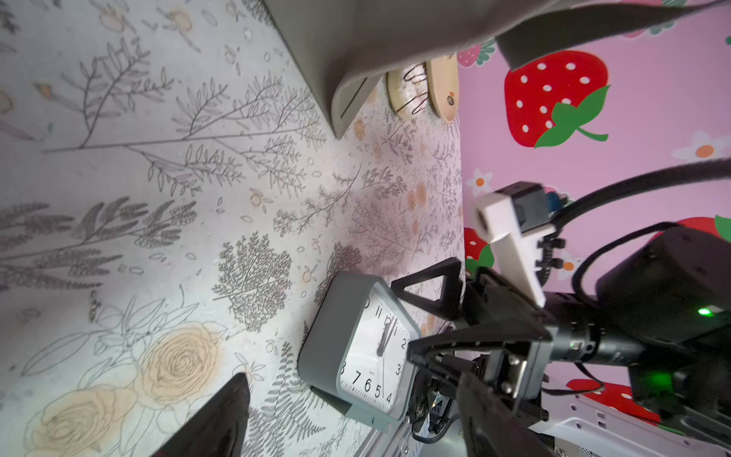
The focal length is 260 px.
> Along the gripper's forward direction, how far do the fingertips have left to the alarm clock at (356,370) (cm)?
Roughly 8.8 cm.
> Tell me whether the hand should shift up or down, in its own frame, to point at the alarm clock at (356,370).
Down.
